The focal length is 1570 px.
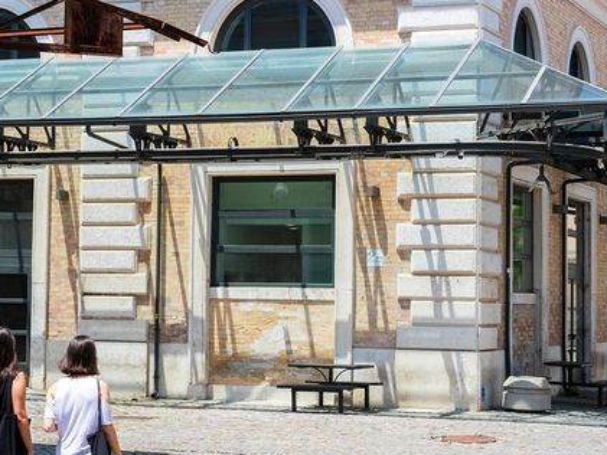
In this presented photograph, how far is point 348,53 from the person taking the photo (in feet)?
73.4

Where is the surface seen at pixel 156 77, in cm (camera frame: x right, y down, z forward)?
(-213, -219, 2265)

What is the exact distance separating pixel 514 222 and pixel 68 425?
54.7ft

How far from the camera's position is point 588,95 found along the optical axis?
1959cm

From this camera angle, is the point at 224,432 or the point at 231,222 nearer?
the point at 224,432

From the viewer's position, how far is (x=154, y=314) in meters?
24.0

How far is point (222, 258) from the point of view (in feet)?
78.8

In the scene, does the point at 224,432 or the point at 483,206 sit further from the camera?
the point at 483,206

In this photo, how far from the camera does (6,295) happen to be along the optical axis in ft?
82.2

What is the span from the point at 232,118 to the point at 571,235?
10.5 m

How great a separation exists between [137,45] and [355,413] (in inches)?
270

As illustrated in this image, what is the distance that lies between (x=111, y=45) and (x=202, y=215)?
9151mm

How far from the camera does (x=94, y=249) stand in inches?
959

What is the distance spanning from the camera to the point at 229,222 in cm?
2403

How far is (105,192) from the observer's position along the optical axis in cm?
2430

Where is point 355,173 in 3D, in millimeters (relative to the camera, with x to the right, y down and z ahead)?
(760, -796, 23197)

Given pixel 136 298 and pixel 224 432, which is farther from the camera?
pixel 136 298

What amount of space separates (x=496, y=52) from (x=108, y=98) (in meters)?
5.46

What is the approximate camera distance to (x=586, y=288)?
98.4 ft

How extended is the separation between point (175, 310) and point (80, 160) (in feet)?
10.2

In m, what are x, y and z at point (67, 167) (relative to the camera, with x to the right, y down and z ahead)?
(-3.74, -0.95, 24.64)
